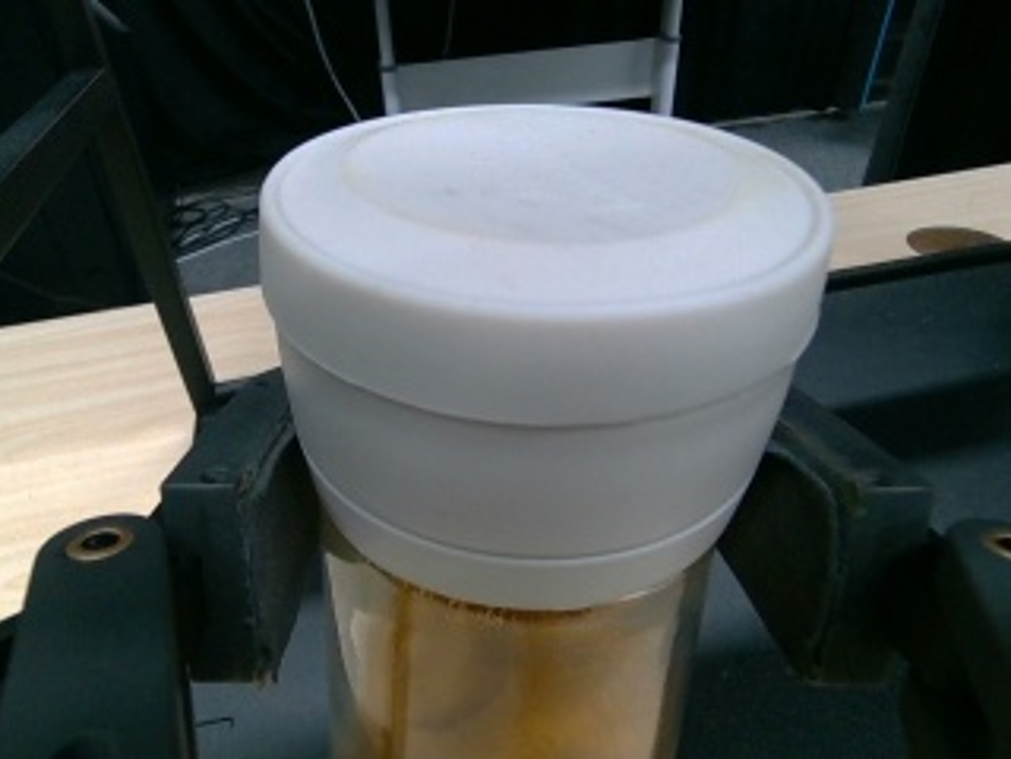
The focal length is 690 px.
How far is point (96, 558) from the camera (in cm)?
6.4
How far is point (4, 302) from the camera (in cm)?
144.7
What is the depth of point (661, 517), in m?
0.064
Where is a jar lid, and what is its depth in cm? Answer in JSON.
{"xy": [544, 264], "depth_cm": 5.4}
